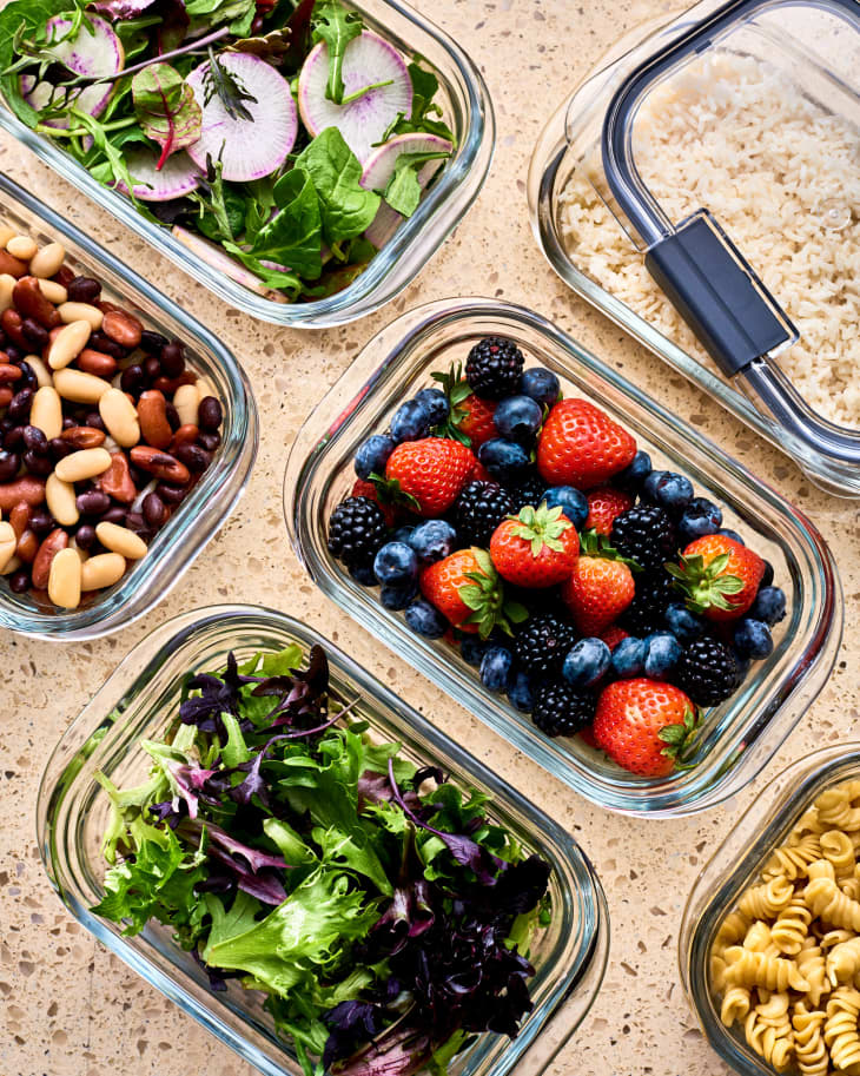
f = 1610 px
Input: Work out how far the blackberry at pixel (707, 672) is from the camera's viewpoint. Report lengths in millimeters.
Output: It's roughly 545 mm from the lens.
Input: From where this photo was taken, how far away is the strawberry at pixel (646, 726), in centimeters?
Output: 54.8 cm, roughly.
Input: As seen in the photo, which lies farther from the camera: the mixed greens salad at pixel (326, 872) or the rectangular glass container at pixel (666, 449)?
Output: The rectangular glass container is further away.
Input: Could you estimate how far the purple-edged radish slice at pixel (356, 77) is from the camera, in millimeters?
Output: 602 mm.
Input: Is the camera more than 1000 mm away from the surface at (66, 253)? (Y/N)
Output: N
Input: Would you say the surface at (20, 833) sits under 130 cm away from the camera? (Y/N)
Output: Y
